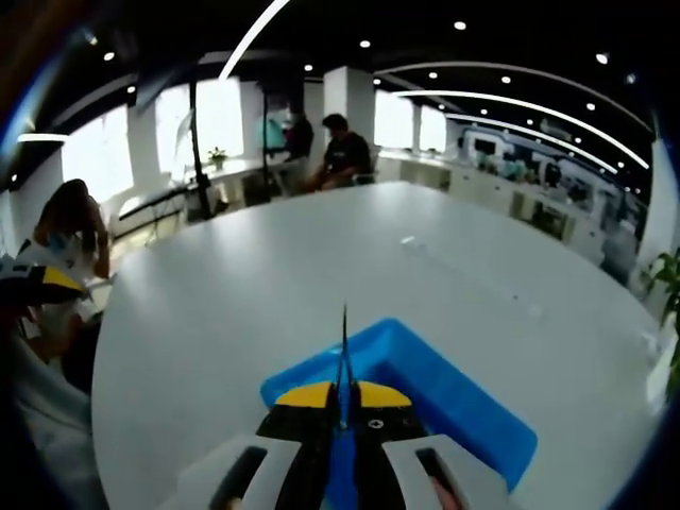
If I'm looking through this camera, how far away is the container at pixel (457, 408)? 0.140 m
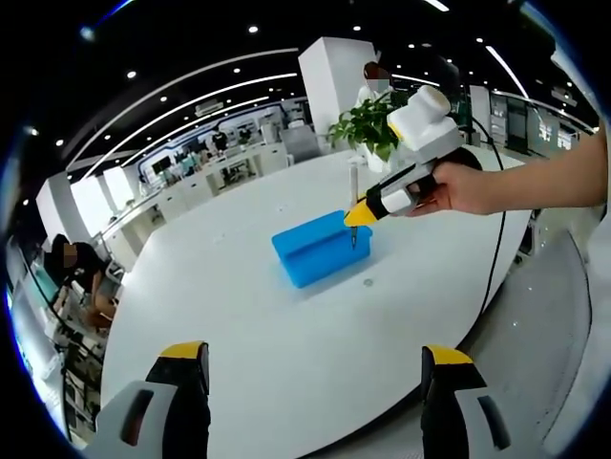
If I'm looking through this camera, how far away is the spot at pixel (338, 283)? 0.349 m
